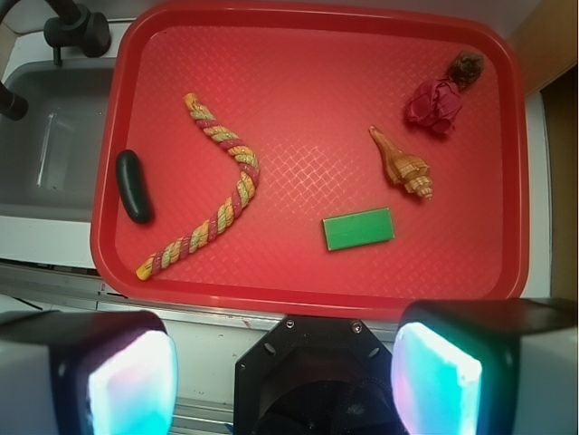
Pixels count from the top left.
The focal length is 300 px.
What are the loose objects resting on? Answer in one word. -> Tray
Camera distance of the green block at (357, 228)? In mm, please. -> Around 268 millimetres.
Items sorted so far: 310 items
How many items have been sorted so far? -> So far, 310 items have been sorted.
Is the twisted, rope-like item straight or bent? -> Bent in the middle
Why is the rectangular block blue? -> The rectangular block isn't blue; it's green.
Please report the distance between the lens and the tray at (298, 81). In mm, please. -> Around 294 millimetres.
